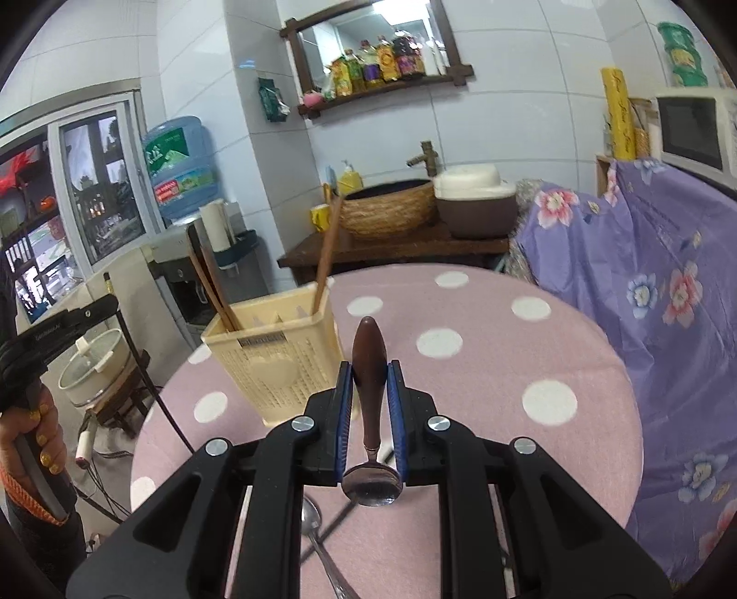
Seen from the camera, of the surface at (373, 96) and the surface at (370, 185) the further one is the surface at (370, 185).
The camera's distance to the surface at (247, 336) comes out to 261 mm.
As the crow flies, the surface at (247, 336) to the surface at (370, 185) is 1107 mm.
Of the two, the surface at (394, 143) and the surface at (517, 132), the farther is the surface at (394, 143).
